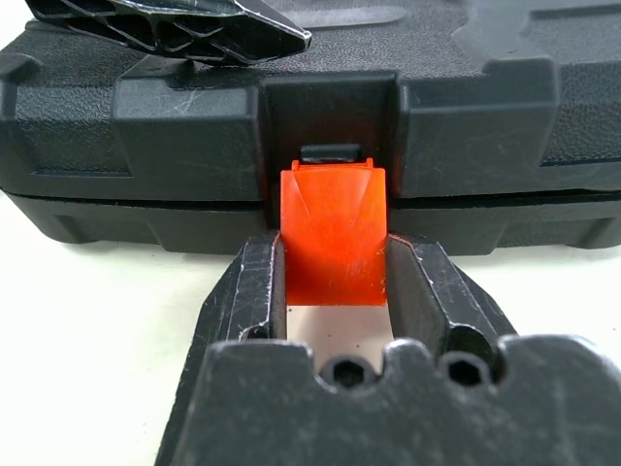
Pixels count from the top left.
Q1. The orange latch at pixel x=334, y=234 is how far from pixel x=347, y=139?
a) 3.8 centimetres b) 2.6 centimetres
A1. b) 2.6 centimetres

Q2. What's the camera depth reading for the orange latch at pixel x=334, y=234?
a) 9.9 centimetres b) 17.8 centimetres c) 5.5 centimetres d) 31.9 centimetres
A2. a) 9.9 centimetres

Q3. Compute the norm of the vector from pixel x=299, y=265 to pixel x=559, y=127.
a) 10.6 centimetres b) 4.9 centimetres c) 3.3 centimetres d) 7.2 centimetres
A3. d) 7.2 centimetres

